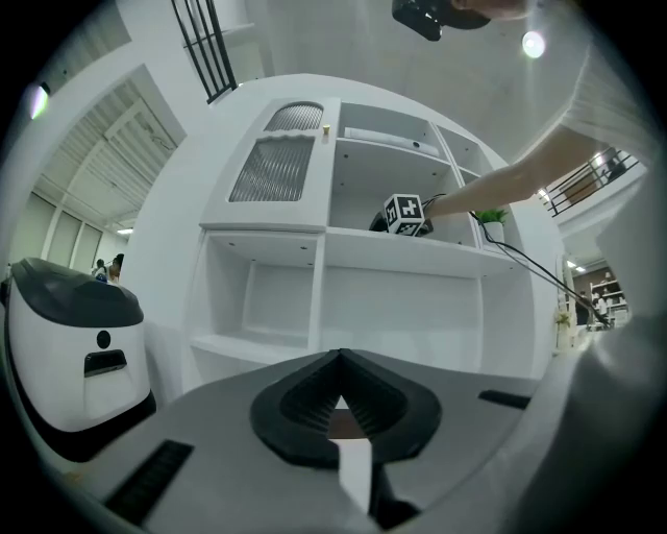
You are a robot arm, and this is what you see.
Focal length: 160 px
the spot at 342,298 camera depth: 20.1 in
camera-to-spot at 311,194 distance: 12.3 in
straight-line distance the spot at 369,287 to the spot at 195,205: 34.1 in
